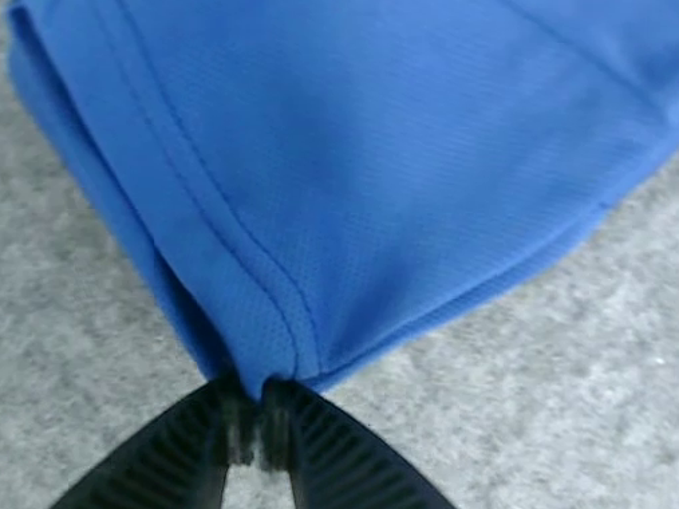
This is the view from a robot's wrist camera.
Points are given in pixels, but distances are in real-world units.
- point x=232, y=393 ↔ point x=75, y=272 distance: 6.0 cm
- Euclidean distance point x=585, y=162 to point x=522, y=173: 1.5 cm
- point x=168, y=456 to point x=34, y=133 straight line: 9.6 cm
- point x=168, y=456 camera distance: 9.8 cm
